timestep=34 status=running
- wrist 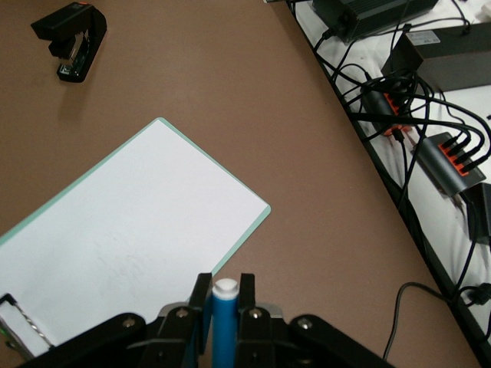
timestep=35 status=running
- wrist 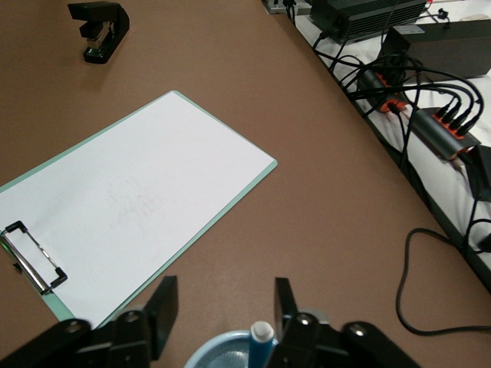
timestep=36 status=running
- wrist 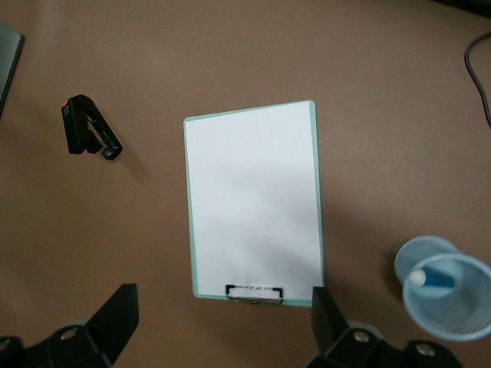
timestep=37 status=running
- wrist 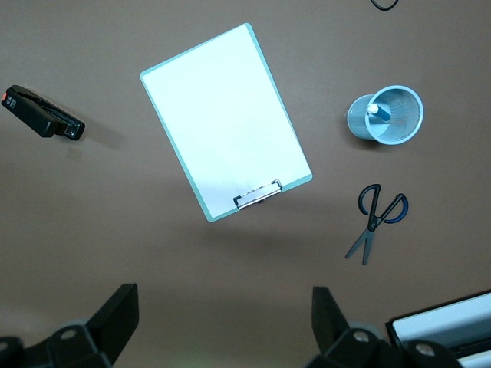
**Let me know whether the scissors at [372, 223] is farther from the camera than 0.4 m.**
Yes.

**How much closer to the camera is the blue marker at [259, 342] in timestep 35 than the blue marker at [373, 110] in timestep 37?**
0.25 m.

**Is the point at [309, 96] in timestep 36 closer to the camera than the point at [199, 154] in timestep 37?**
Yes.

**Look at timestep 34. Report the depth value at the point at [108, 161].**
0.41 m.

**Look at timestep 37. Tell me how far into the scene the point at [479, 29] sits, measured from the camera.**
0.52 m.

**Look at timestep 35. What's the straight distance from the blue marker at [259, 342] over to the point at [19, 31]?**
0.68 m.

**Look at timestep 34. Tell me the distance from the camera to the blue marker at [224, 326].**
0.15 m.

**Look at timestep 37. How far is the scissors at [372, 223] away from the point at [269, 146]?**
0.25 m.

